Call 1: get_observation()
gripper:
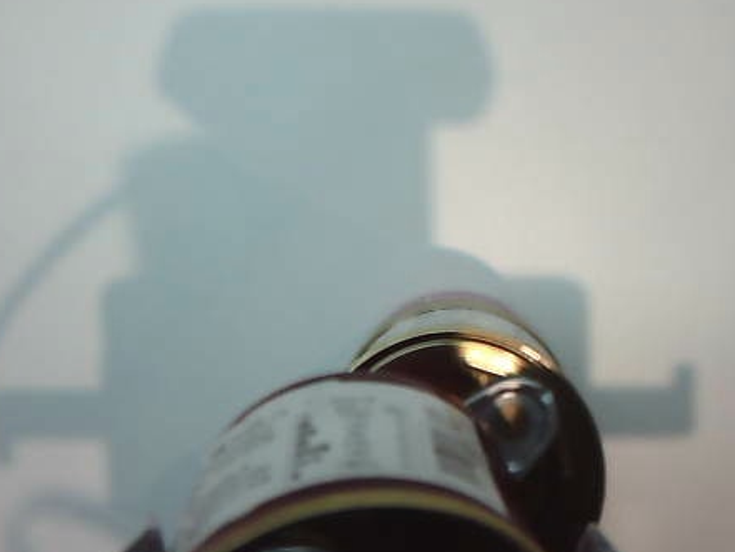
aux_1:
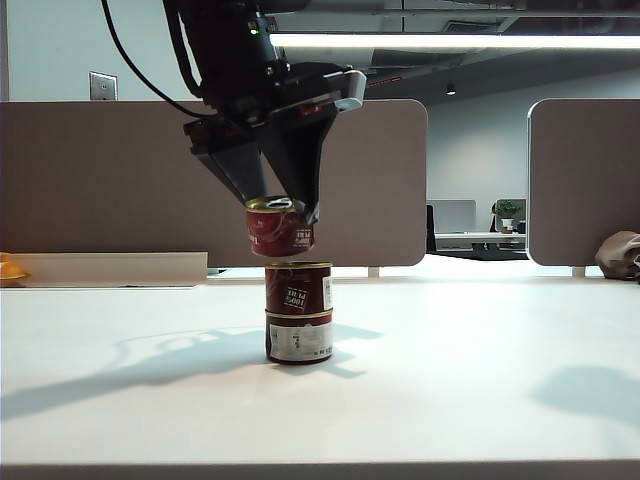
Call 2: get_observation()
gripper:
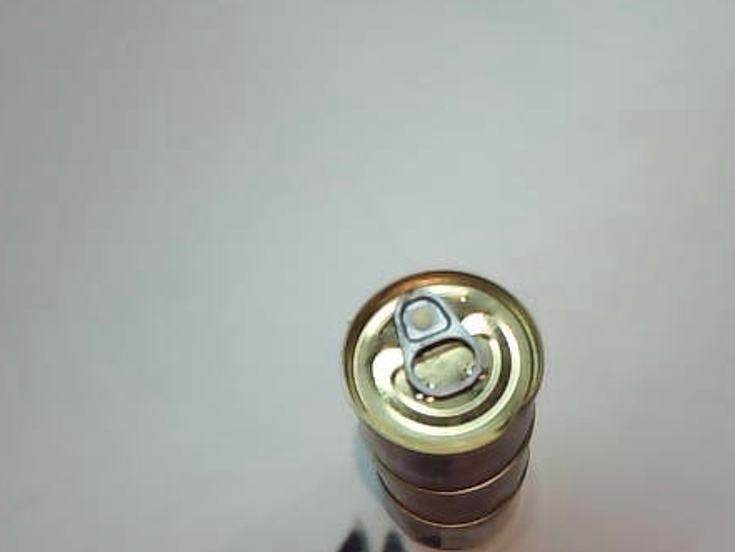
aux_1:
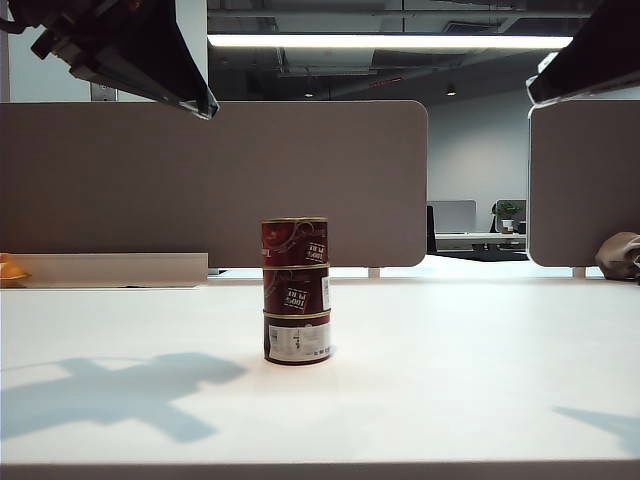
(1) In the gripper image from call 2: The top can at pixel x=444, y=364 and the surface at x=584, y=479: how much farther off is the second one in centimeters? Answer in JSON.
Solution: {"value_cm": 8.5}
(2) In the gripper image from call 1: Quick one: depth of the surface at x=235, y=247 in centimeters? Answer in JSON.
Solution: {"value_cm": 20.9}
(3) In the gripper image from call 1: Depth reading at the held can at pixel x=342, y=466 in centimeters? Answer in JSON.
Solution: {"value_cm": 9.1}
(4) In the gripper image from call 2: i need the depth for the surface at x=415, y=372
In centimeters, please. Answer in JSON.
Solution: {"value_cm": 19.7}
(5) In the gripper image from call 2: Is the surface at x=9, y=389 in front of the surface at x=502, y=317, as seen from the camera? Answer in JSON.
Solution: {"value": false}
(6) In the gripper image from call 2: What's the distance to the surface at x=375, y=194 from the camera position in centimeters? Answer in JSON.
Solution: {"value_cm": 36.5}
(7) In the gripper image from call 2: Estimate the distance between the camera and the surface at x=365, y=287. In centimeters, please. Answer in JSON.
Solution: {"value_cm": 33.8}
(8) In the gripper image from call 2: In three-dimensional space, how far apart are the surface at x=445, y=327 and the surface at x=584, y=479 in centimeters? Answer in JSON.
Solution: {"value_cm": 11.9}
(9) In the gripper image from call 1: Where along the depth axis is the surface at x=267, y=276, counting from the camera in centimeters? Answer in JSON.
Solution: {"value_cm": 20.9}
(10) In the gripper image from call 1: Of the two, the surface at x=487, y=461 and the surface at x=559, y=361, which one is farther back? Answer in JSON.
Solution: {"value": "surface at x=559, y=361"}
